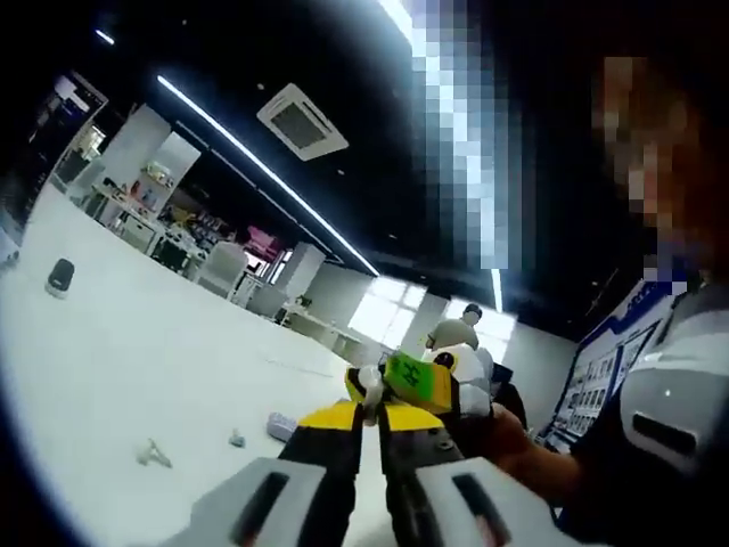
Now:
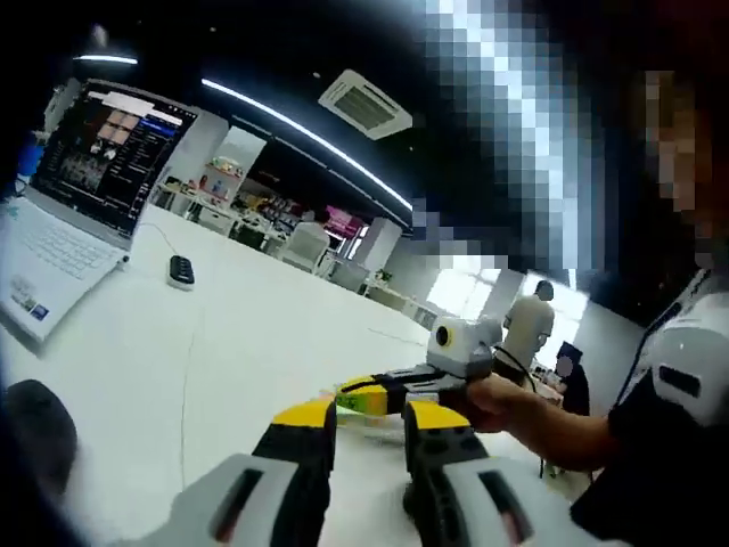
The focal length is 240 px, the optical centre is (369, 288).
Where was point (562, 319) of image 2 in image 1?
[489, 340]
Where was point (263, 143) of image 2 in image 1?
[198, 153]
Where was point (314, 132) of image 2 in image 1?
[248, 148]
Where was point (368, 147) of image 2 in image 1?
[297, 168]
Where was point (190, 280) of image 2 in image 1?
[64, 287]
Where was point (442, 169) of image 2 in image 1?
[369, 194]
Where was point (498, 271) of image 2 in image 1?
[421, 297]
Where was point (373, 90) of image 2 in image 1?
[310, 108]
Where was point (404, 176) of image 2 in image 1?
[331, 200]
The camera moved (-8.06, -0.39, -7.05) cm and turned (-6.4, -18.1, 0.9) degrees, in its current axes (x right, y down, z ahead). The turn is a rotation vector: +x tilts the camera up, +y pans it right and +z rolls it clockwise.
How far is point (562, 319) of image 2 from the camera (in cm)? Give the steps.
Same point in image 1: (489, 340)
Lens distortion: too large to triangulate
Depth by eye ≈ 347.2 cm
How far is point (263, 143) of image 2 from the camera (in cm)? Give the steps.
Same point in image 1: (198, 153)
Lens distortion: too large to triangulate
Depth by eye ≈ 316.8 cm
